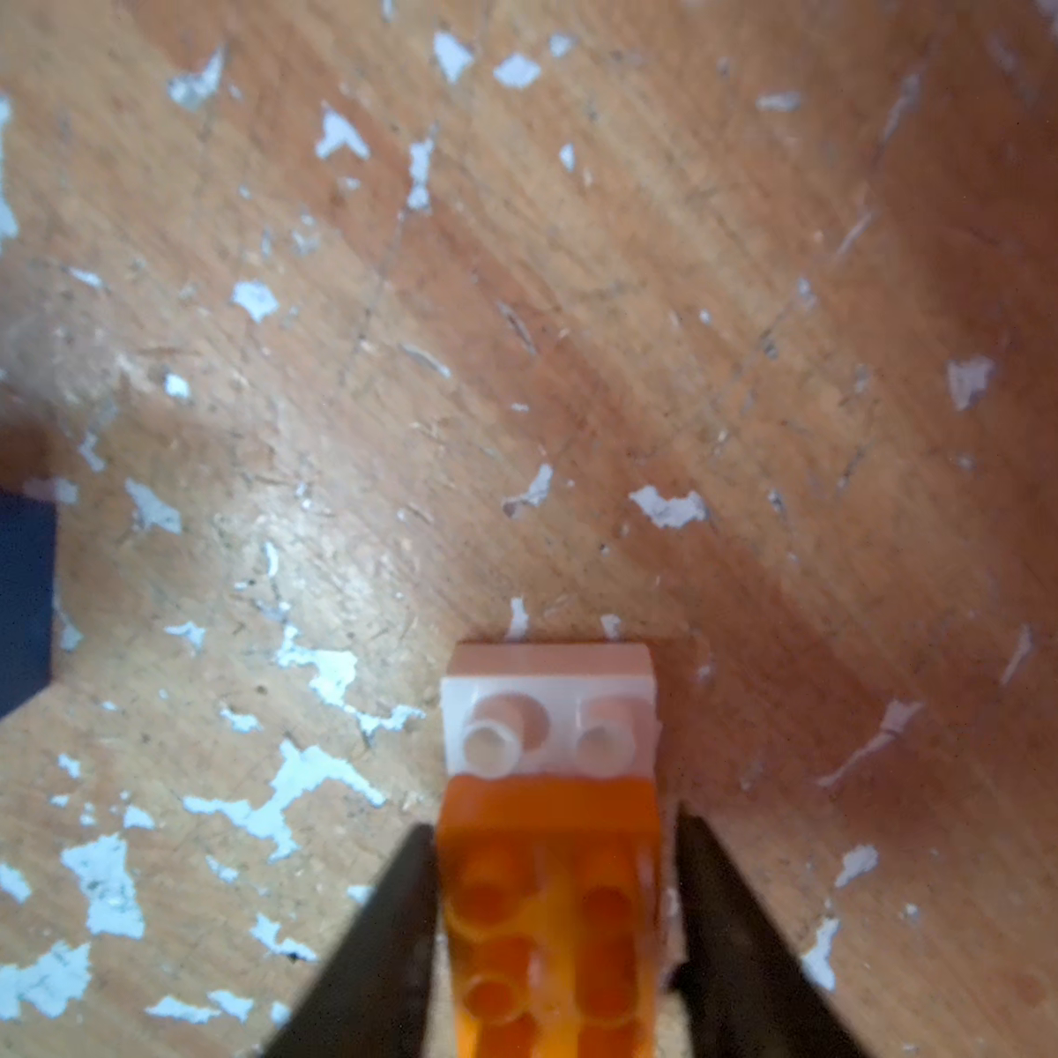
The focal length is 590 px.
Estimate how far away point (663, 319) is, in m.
0.08
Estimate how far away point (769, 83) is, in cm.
7.5
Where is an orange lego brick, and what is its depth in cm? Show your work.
Location: (554, 924)
Edges: (443, 916), (657, 916)
Size in pixels = 657 − 443 = 214 px
Actual size ≈ 3.0 cm
Distance = focal length × actual size / size in pixels = 590 × 3.0 / 214 = 8.3 cm
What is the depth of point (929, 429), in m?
0.09
